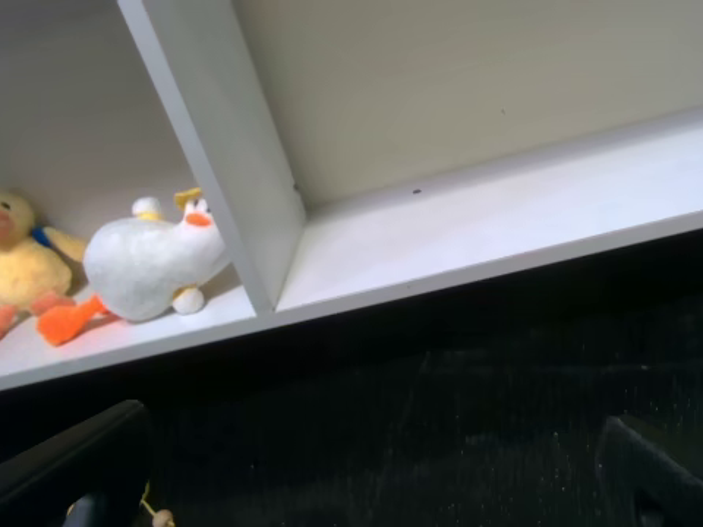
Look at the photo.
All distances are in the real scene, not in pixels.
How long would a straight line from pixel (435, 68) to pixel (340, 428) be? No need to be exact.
I get 326 mm.
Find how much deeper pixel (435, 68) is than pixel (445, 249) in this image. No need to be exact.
Roughly 109 mm.
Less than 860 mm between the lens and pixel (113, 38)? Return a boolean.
True
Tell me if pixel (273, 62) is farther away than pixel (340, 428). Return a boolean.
True
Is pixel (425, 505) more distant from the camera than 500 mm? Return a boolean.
False
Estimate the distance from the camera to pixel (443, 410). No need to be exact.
Looks like 322 mm.
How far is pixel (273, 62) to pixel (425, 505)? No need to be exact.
Roughly 377 mm.
